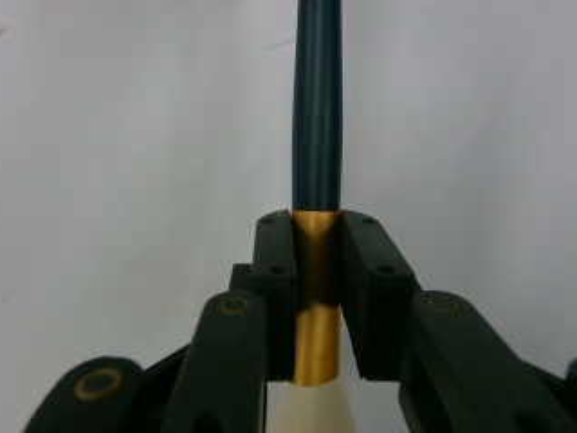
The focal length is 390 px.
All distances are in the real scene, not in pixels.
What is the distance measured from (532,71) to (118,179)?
0.554 feet

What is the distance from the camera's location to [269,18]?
150 millimetres

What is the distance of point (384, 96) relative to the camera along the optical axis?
15.4 cm

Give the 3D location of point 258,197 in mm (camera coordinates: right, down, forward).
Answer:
(-12, -8, 156)

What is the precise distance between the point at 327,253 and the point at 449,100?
0.099 metres

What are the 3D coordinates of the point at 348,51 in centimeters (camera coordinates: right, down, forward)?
(2.3, -6.4, 15.2)

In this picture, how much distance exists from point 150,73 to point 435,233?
0.129 metres

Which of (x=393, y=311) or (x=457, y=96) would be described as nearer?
(x=393, y=311)

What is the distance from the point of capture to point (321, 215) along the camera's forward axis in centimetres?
9.1

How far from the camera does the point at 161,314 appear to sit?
159 mm

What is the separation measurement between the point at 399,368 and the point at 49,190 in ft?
0.477

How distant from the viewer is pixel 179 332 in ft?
0.524

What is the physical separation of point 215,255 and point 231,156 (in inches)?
1.58

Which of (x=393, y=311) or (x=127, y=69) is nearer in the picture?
(x=393, y=311)

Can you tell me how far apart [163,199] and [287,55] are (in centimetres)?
7.5

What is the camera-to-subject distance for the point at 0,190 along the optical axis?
15.3 cm

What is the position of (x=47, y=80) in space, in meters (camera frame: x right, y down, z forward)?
(-0.094, -0.053, 0.150)

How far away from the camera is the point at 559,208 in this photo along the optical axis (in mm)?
159

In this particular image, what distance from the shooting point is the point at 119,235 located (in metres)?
0.156

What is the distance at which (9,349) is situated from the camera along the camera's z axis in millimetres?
158
